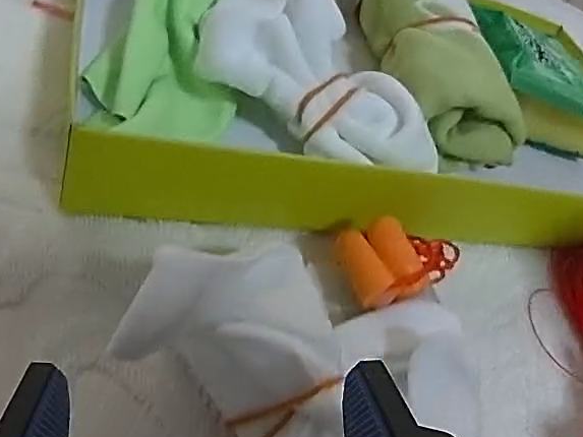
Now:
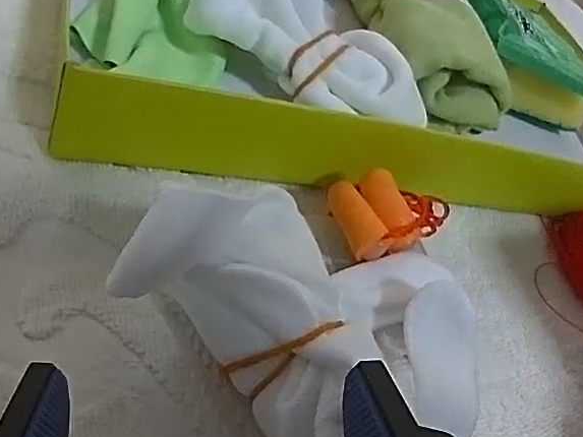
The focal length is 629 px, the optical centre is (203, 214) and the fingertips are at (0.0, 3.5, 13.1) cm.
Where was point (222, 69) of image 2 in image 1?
[232, 115]
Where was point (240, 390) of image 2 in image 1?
out of view
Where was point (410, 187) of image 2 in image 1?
[419, 232]
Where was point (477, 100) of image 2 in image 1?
[490, 136]
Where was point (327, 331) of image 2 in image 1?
[327, 387]
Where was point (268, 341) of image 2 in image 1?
[271, 397]
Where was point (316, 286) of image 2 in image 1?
[318, 342]
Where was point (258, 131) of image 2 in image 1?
[266, 182]
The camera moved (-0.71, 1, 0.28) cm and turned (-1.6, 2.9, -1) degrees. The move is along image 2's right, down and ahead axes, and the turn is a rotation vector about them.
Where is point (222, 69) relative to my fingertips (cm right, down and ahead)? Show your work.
In image 1: (232, 115)
Lens distortion: too large to triangulate
Depth ≈ 21.6 cm
Right of the camera = (x - centre x) × depth / focal length = (222 - 203) × 21.6 / 629 = 0.7 cm
Down from the camera = (y - centre y) × depth / focal length = (69 - 214) × 21.6 / 629 = -5.0 cm
From the fingertips = (right, down, depth) - fingertips = (0.7, -5.0, 21.6) - (0.0, 3.5, 13.1) = (0.7, -8.5, 8.5) cm
Would the fingertips close on that exact spot? no
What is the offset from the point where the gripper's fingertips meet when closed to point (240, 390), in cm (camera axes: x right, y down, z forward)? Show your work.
In image 1: out of view, so can't triangulate
Depth ≈ 14.4 cm
Right of the camera ≈ 0.9 cm
Down from the camera ≈ 4.2 cm
From the fingertips = (right, down, depth) - fingertips = (0.9, 4.2, 14.4) - (0.0, 3.5, 13.1) = (0.9, 0.7, 1.3) cm
Would the fingertips close on that exact spot? maybe
